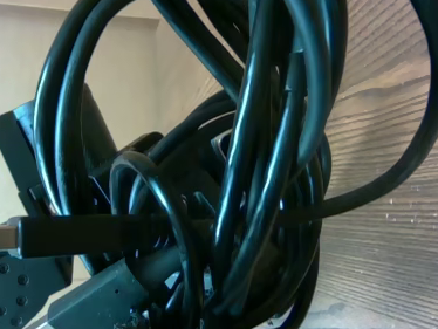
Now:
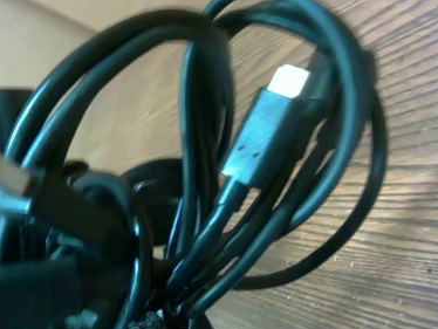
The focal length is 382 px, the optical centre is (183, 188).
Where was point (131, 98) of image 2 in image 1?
[188, 70]
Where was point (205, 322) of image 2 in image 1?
on the gripper
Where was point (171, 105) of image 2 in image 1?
hidden
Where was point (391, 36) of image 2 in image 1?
out of view
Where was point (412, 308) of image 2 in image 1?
out of view
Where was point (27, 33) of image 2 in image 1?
hidden
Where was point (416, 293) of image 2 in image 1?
out of view
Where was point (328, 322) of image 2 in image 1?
out of view
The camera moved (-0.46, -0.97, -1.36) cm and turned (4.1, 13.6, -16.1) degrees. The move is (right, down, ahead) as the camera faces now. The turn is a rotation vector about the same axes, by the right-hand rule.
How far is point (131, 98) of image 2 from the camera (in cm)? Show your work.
Match in image 1: (188, 70)
Lens distortion: small
With the camera's turn undone = (188, 70) rotated by (-4.1, -13.6, 16.1) degrees = (127, 91)
Shift in y = 91 - 98 = -7 px, too small to triangulate
Depth ~ 69.2 cm
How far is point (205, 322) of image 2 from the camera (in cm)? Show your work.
Match in image 1: it moves with the camera, so can't triangulate
Depth ~ 8.4 cm
